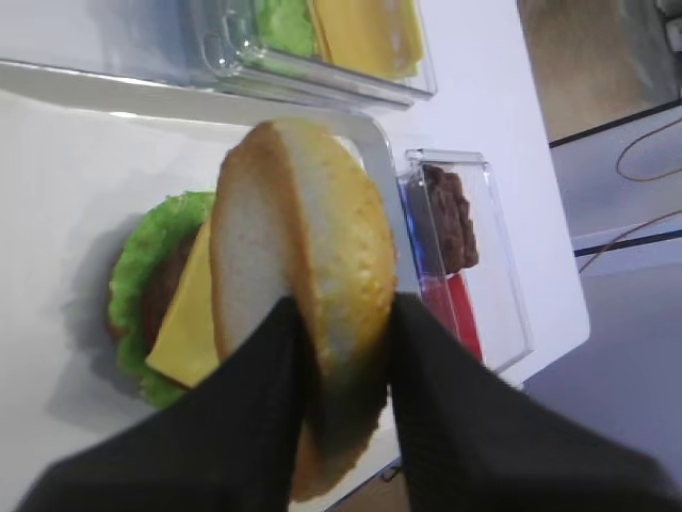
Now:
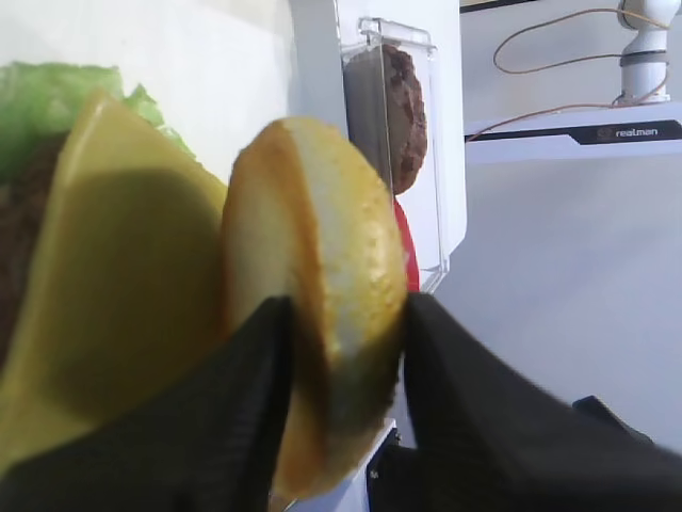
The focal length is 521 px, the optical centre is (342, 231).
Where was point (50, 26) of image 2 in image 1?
[206, 179]
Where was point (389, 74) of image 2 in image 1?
[427, 183]
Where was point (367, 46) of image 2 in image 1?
[413, 169]
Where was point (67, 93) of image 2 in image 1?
[209, 205]
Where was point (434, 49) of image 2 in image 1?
[487, 164]
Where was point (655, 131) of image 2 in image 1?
out of view
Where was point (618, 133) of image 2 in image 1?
out of view
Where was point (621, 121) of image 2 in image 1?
out of view
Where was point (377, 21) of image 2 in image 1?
[421, 151]
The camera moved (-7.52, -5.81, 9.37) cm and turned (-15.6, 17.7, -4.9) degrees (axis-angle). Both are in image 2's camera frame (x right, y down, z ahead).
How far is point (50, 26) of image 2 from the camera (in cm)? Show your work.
Match in image 1: (206, 179)
Lens distortion: small
Without the rotation = (206, 179) rotated by (15.6, -17.7, 4.9) degrees = (5, -16)
Shift in x = 5 - 50 = -45 px
Pixels from centre = 5 - 342 = -337 px
Depth = (focal length · move right - pixels from centre · move ahead) / shift = (521 · (-7.52) - (-337) · 9.37) / (-45) = (-3917.92 - (-3157.69)) / (-45) = -760.23 / (-45) = 16.9 cm
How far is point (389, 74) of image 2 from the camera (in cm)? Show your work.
Match in image 1: (427, 183)
Lens distortion: small
Without the rotation = (427, 183) rotated by (15.6, -17.7, 4.9) degrees = (275, 33)
Shift in x = 275 - 389 = -114 px
Pixels from centre = 275 - 342 = -67 px
Depth = (focal length · move right - pixels from centre · move ahead) / shift = (521 · (-7.52) - (-67) · 9.37) / (-114) = (-3917.92 - (-627.79)) / (-114) = -3290.13 / (-114) = 28.9 cm
